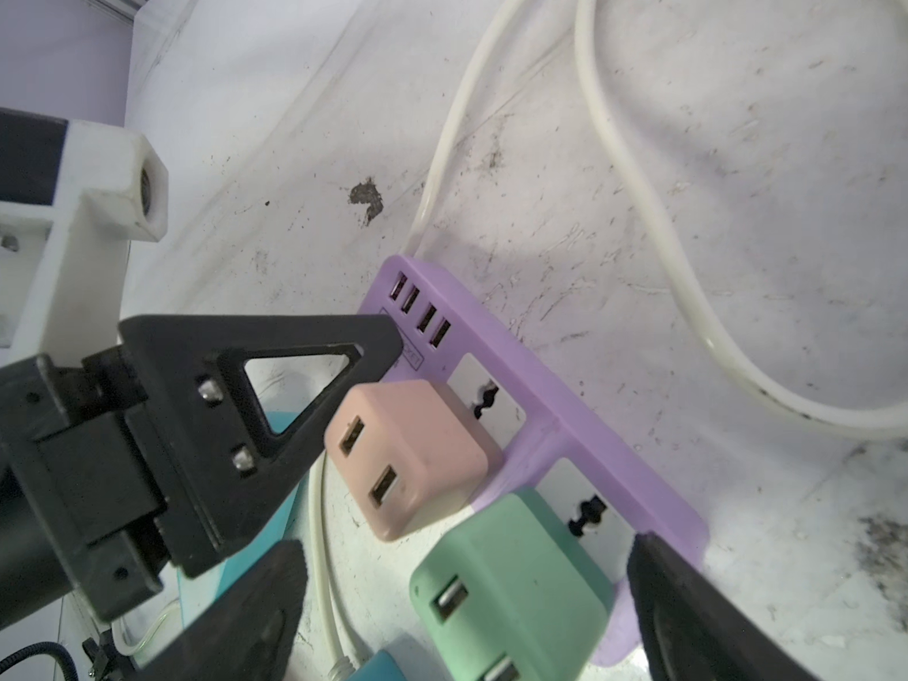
Suppose a caption reads 'the plug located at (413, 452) appears on the right side of the purple power strip'. Is the caption correct? -> no
If someone pokes the right side of the plug from the camera's perspective, does it slide closer or farther with respect to the purple power strip? -> farther
